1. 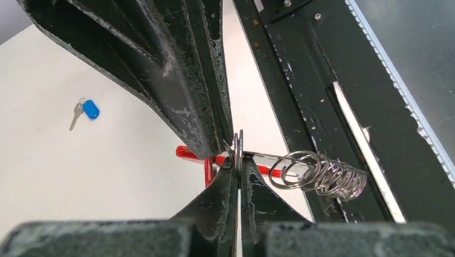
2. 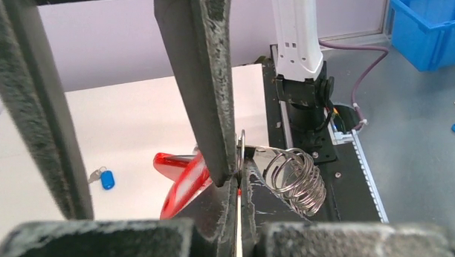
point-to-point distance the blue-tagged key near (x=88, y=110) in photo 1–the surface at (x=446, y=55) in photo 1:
0.563 meters.
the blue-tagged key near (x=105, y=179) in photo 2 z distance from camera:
0.620 meters.
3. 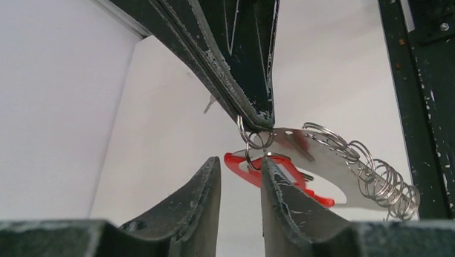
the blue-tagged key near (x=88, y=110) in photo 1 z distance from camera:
0.591 meters.
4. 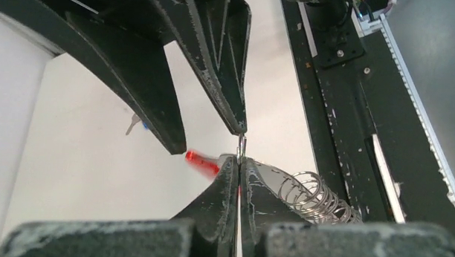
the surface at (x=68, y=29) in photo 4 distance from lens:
0.159 meters.
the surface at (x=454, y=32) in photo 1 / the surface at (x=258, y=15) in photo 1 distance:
0.270 meters.
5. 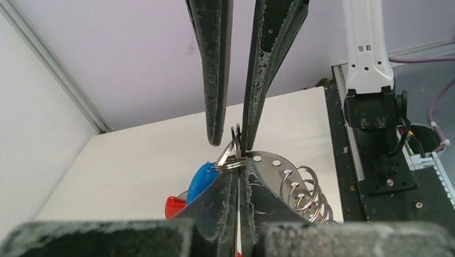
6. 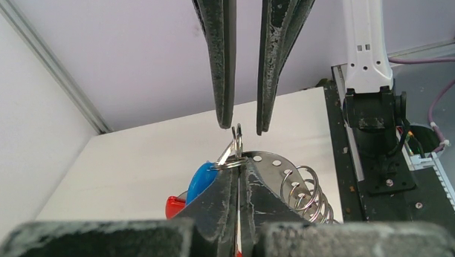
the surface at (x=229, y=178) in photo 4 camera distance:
0.114 meters.
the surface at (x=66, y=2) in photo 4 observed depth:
0.158 meters.
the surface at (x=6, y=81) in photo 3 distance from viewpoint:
0.707 meters.
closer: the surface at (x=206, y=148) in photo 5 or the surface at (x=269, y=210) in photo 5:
The surface at (x=269, y=210) in photo 5.
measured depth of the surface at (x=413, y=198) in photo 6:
0.464 meters.
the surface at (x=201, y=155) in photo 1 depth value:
0.118 meters.
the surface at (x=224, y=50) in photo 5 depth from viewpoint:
0.117 meters.
